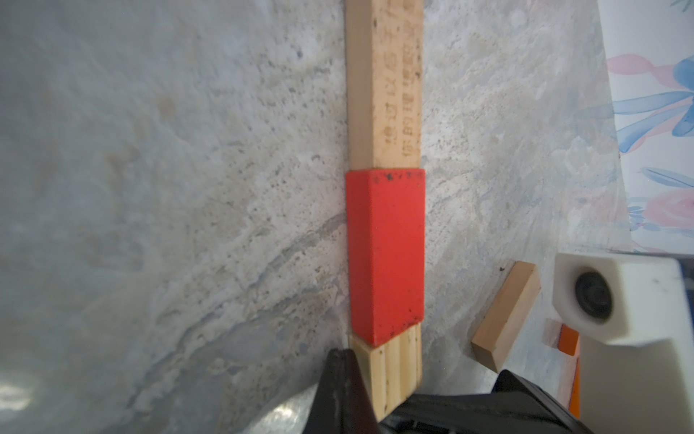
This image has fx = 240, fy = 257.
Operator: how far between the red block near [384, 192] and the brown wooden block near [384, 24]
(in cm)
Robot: about 4.8 cm
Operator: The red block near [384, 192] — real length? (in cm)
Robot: about 5.8 cm
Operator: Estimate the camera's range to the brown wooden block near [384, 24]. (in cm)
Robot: about 7.5 cm
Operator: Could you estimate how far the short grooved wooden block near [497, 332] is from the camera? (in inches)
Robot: about 6.1 in
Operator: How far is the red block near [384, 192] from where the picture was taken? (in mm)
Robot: about 81 mm
